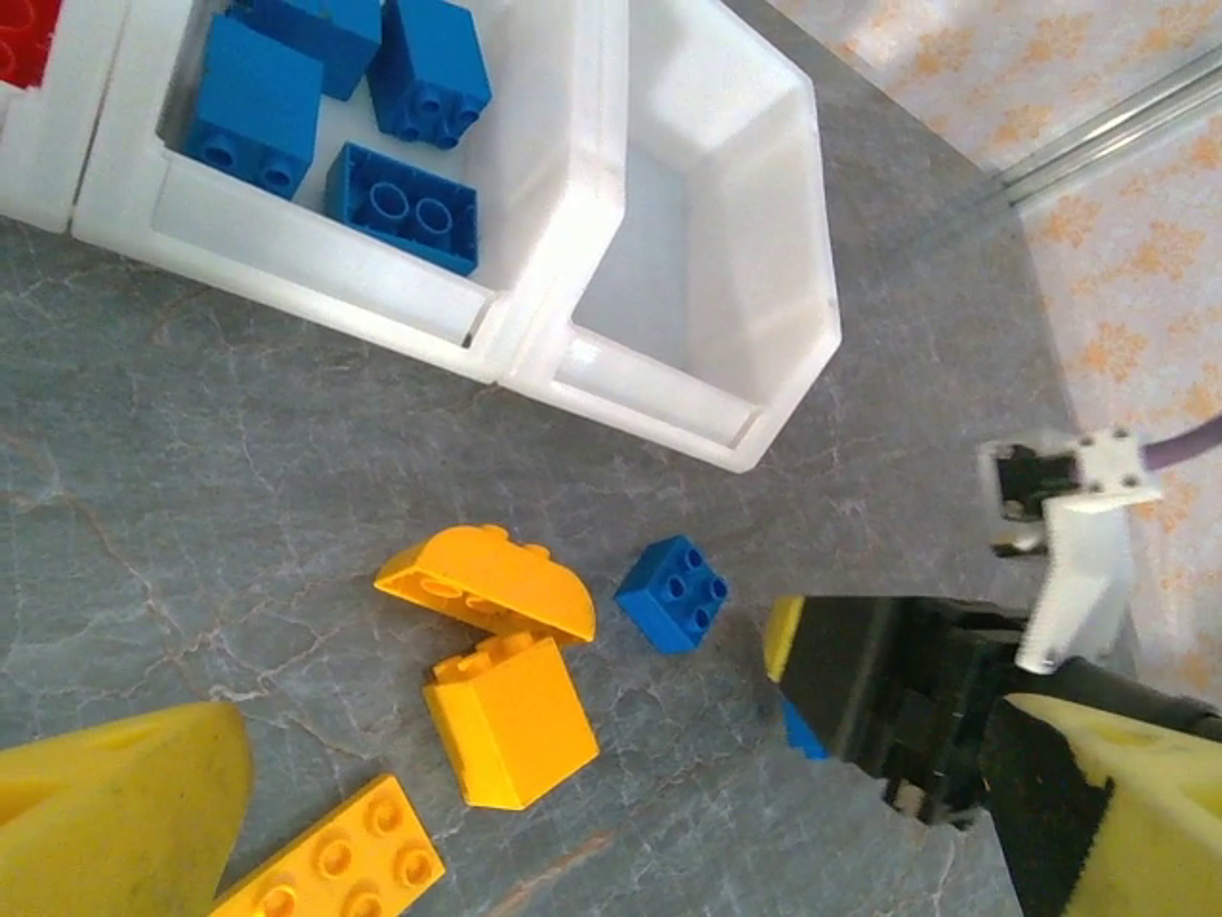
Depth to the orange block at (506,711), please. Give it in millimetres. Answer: About 212mm
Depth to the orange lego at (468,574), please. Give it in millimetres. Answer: About 217mm
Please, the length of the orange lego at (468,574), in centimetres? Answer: About 6.2cm
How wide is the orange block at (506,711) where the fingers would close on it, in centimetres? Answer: About 4.2cm
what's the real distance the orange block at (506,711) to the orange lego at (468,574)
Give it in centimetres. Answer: About 4.0cm
